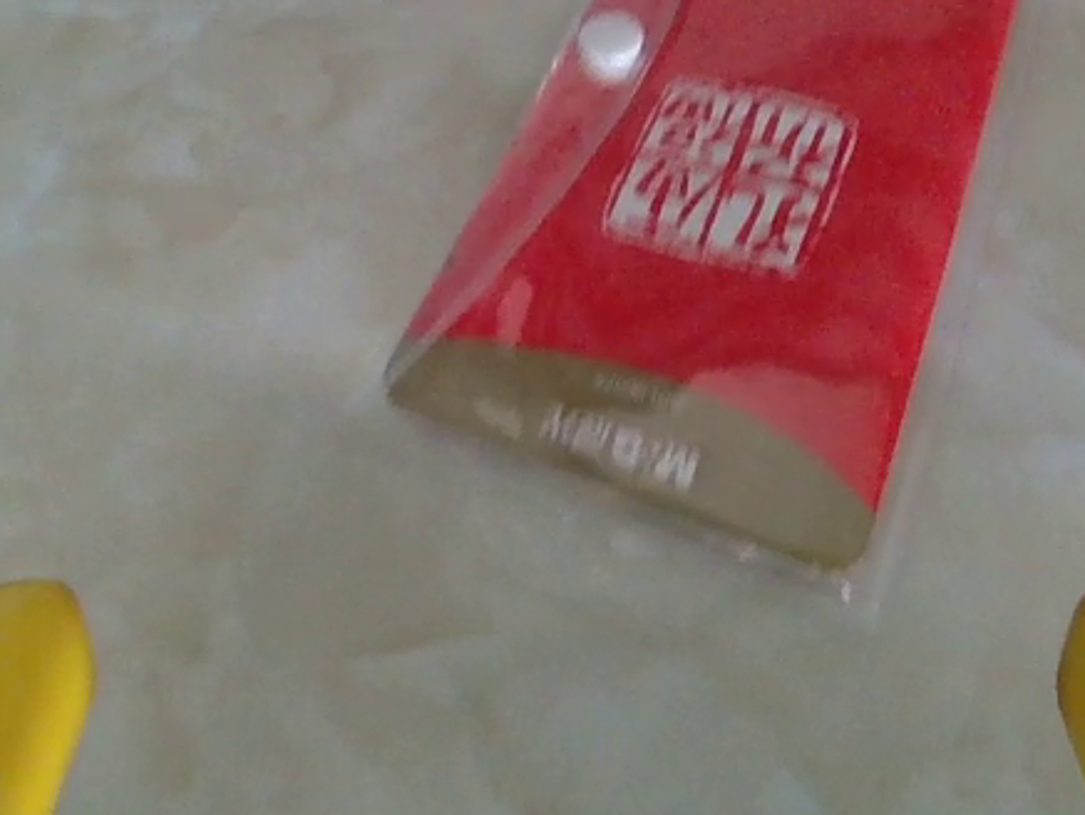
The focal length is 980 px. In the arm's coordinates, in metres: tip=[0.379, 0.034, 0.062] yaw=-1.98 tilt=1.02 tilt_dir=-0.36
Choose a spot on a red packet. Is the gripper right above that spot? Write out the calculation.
Red packet: pixel (756, 200)
Going straight down, the gripper lands at: (597, 719)
Gap right in the picture ~ 0.029 m
Gap up in the picture ~ 0.080 m
Picture right, in the arm's axes = (cos(yaw), sin(yaw)) = (cos(-1.98), sin(-1.98)) = (-0.398, -0.917)
Picture up, in the arm's axes = (-sin(yaw), cos(yaw)) = (0.917, -0.398)
Move = gap right * picture right + gap up * picture up = 0.029 * (-0.398, -0.917) + 0.080 * (0.917, -0.398) = (0.062, -0.058) m
Goal = tip + move = (0.379, 0.034) + (0.062, -0.058) = (0.441, -0.024) m
Distance to move = sqrt(0.062**2 + (-0.058)**2) = 0.085 m
Lined up (within 0.02 m)? 0.085 >= 0.02, so no
